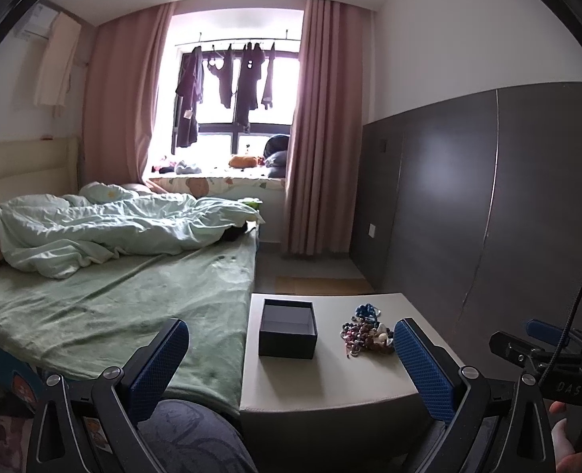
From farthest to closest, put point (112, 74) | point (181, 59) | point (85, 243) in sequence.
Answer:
point (181, 59) > point (112, 74) > point (85, 243)

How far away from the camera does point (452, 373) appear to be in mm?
64

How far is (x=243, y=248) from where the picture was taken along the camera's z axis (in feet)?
3.231

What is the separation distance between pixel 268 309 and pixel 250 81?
2.402 meters

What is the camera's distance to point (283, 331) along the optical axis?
432 mm

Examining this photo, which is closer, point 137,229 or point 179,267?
point 179,267

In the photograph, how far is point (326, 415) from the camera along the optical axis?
0.998ft

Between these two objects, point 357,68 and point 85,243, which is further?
point 357,68

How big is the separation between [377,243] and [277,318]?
132.3cm

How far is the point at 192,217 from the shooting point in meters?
1.095

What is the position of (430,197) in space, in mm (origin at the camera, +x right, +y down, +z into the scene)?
(676, -198, 1046)

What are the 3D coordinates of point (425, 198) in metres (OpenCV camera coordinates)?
(0.674, -0.199, 1.094)

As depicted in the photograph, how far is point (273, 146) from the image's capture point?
217.2 cm

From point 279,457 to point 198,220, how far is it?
0.938m

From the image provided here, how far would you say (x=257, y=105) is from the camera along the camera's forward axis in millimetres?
2276

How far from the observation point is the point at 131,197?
131.8 centimetres

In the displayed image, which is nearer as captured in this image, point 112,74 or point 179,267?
point 179,267

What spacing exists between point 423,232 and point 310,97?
52.24 inches

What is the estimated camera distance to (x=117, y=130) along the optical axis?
1.635 meters

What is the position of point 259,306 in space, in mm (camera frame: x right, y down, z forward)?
(-78, 171, 581)

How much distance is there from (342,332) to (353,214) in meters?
1.652

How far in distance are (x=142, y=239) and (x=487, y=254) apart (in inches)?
49.89

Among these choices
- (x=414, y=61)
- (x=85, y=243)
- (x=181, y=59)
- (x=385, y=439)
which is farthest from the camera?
(x=181, y=59)
